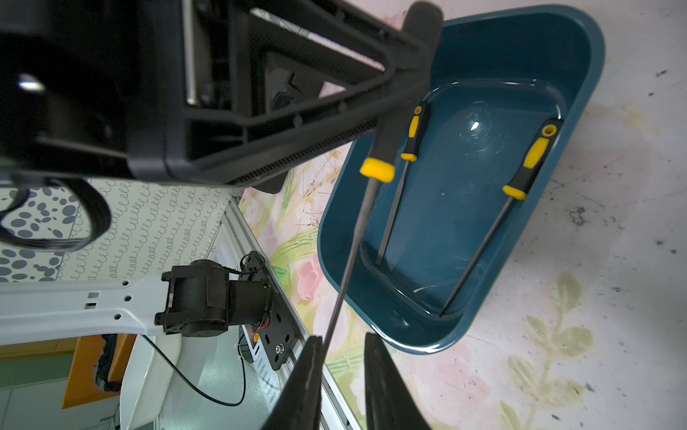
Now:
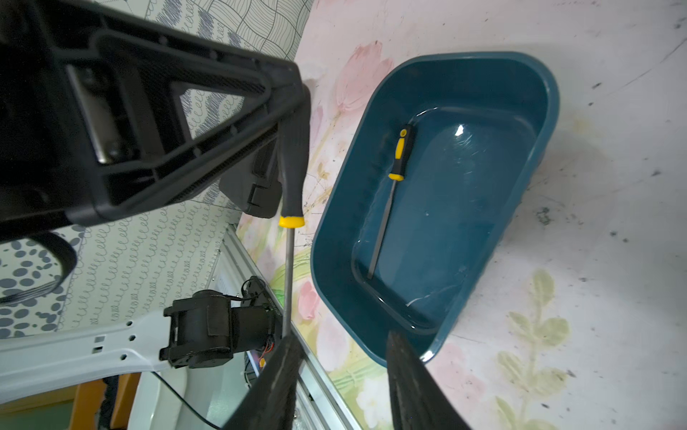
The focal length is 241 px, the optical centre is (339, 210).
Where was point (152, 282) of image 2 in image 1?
[152, 246]
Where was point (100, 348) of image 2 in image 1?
[94, 304]
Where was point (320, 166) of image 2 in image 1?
hidden
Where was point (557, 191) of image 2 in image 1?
[597, 190]
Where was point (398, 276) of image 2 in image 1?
[405, 265]
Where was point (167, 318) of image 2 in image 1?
[165, 283]
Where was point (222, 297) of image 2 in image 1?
[221, 269]
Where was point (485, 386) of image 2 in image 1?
[489, 389]
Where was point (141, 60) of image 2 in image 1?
moved
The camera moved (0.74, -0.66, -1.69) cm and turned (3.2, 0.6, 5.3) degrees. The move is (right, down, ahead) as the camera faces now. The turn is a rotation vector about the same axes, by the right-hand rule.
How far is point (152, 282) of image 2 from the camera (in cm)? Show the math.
Match in image 1: (152, 246)
Lens distortion: small
Corrected for the turn = (152, 246) rotated by (-3.2, -0.6, -5.3) degrees = (150, 278)
Shift in y = 278 − 282 = -4 px, too small to triangulate
Depth by eye ≈ 57.8 cm
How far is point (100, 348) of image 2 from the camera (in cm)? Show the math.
Match in image 1: (94, 304)
Lens distortion: small, but non-square pixels can throw off triangulation
Depth by eye ≈ 27.9 cm
